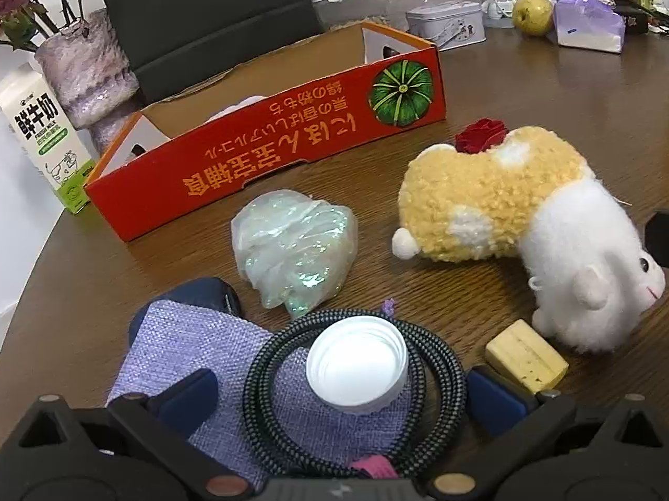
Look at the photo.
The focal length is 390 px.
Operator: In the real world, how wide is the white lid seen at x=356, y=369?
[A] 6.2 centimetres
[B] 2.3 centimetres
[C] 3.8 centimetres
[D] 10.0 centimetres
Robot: [C]
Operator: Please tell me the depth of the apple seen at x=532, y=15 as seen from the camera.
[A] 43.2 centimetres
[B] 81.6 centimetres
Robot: [A]
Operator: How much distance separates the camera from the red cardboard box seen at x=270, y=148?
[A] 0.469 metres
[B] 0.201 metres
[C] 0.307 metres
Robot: [C]
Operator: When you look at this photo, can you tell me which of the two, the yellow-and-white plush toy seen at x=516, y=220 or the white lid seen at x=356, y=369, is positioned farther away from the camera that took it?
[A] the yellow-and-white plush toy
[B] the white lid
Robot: [A]
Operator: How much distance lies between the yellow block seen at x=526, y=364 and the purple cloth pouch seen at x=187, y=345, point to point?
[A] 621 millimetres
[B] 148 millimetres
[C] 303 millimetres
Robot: [B]
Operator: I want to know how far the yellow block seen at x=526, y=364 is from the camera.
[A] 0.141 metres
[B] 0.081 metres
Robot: [A]
